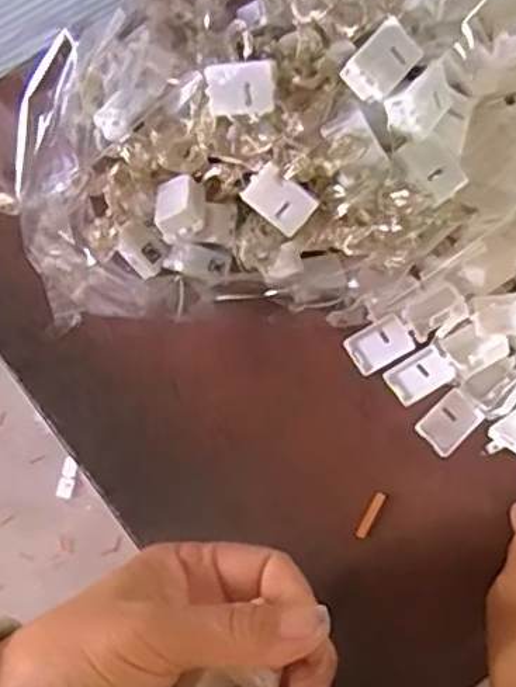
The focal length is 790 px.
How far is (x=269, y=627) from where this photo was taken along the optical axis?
247 mm

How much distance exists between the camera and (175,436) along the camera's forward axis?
0.357m

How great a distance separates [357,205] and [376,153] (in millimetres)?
26

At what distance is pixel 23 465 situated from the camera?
1.073 meters

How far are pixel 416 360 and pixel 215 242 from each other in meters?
0.106

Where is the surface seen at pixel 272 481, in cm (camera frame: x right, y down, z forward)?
(0.6, 6.2, 35.4)

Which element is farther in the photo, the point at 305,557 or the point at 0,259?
the point at 0,259

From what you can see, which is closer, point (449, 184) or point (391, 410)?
point (449, 184)

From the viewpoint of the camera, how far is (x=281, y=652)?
24.2 centimetres

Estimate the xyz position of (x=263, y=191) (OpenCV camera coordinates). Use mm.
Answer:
(2, -62, 329)

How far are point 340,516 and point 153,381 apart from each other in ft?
0.345

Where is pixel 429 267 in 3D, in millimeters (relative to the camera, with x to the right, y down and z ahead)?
(78, -34, 367)

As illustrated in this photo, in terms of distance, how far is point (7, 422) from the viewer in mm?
1090

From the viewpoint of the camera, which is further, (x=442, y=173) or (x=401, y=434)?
(x=401, y=434)

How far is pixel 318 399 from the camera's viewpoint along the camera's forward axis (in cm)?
36.5

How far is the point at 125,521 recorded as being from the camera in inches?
13.59

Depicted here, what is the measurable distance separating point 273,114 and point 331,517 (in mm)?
173

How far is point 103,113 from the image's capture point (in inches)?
16.90

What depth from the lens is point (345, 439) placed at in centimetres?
36.1

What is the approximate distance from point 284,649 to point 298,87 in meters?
0.212

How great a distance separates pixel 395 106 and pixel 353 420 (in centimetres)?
13.7
